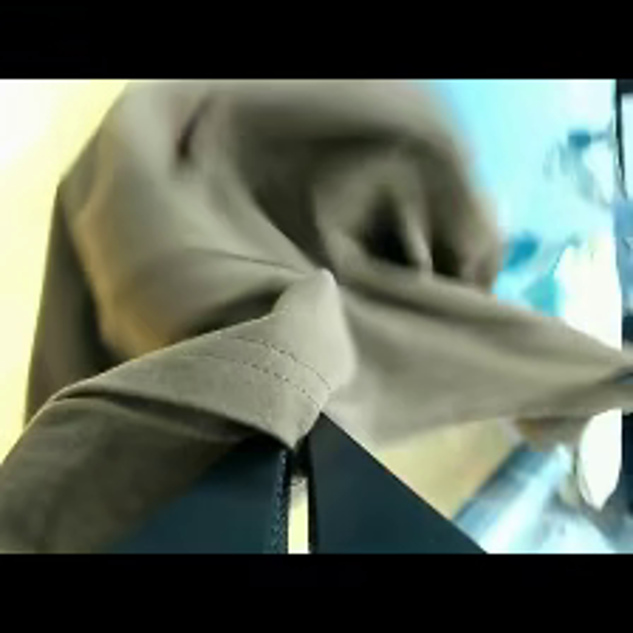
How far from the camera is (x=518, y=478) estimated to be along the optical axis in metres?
0.75

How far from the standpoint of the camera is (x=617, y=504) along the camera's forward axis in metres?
1.09

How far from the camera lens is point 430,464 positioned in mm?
596

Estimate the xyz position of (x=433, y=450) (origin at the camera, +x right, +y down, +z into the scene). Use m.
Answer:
(0.123, 0.109, 0.600)

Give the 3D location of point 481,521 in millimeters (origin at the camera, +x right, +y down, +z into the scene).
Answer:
(184, 192, 670)

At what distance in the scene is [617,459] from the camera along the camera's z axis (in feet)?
3.17

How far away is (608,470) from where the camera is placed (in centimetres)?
93.8

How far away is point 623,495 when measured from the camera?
1.11m

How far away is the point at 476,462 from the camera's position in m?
0.67

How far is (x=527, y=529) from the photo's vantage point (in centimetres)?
75.7

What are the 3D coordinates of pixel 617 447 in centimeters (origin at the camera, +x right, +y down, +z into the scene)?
(46.2, 17.3, 97.2)

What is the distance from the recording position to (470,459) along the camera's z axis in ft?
2.17

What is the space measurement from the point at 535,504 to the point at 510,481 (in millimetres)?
79
